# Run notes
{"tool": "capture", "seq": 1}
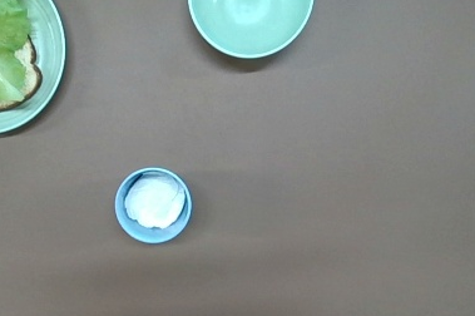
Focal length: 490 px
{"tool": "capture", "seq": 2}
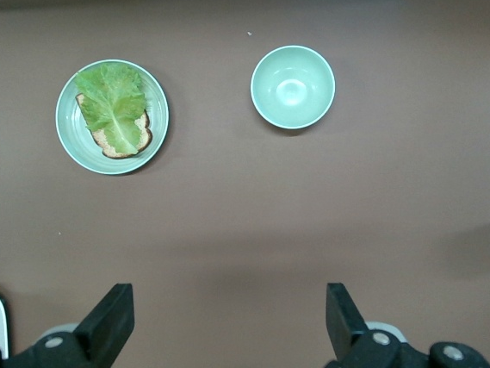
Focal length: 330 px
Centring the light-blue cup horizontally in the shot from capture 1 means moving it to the right.
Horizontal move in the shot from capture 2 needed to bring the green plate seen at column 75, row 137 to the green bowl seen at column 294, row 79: right.
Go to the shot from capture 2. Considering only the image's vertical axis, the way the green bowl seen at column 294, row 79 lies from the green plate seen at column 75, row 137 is up.
